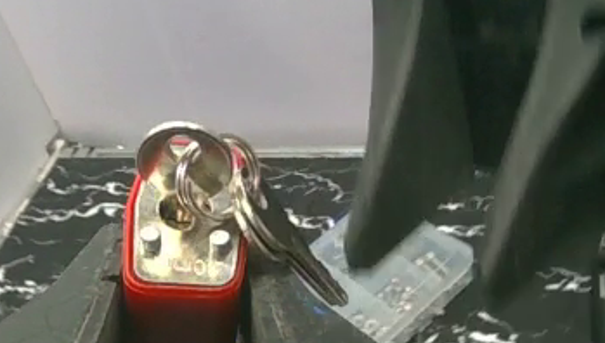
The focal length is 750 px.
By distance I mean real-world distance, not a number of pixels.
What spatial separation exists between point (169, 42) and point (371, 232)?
0.764m

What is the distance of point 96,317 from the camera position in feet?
0.311

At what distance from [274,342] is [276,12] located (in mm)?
817

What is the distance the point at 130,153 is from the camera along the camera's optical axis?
1.041 meters

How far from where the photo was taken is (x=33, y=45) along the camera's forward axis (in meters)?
1.011

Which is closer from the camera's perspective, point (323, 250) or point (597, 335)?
point (597, 335)

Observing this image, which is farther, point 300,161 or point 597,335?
point 300,161

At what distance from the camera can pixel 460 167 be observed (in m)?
0.271

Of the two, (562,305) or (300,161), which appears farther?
(300,161)

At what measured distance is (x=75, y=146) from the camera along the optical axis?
3.625 feet

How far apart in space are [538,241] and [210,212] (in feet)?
0.403

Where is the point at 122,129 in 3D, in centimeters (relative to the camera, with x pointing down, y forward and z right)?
(-6.3, 108.8, -26.9)

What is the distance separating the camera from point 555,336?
0.704m

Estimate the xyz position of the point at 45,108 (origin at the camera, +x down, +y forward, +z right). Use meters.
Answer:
(-0.095, 1.086, -0.386)

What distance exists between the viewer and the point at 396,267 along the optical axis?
0.755 meters

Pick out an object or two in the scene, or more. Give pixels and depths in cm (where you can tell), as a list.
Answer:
- clear plastic box [394,269]
- silver key [189,168]: 11.6 cm
- red padlock [182,304]: 11.0 cm

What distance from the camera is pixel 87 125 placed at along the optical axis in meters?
1.102

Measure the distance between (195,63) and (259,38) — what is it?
10.3cm
